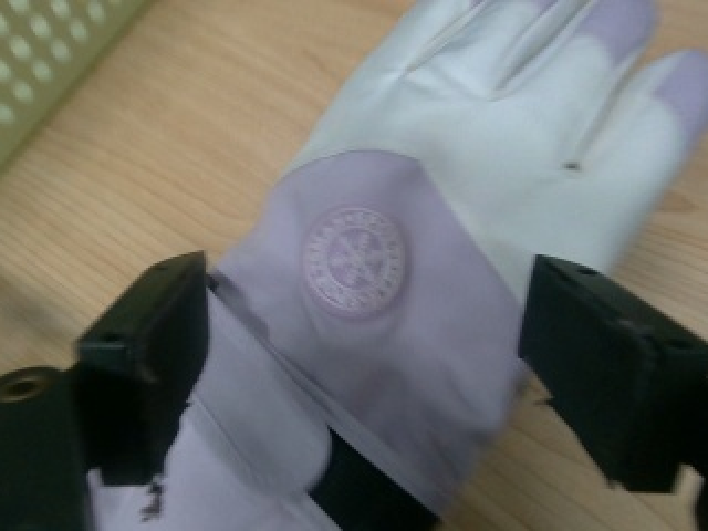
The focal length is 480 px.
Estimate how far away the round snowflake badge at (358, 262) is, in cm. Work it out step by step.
True size ≈ 2.2 cm
Edges: (304, 262), (403, 262)
Apparent size = 403 - 304 = 99 px
Depth = focal length × true size / apparent size = 480 × 2.2 / 99 = 10.7 cm
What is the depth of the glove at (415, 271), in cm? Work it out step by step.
True size ≈ 6.8 cm
Edges: (283, 180), (516, 341)
Apparent size = √((516 - 283)² + (341 - 180)²) = 283 px
Depth = focal length × true size / apparent size = 480 × 6.8 / 283 = 11.5 cm
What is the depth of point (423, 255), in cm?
10.8
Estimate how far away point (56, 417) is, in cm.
5.9
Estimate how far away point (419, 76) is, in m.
0.133
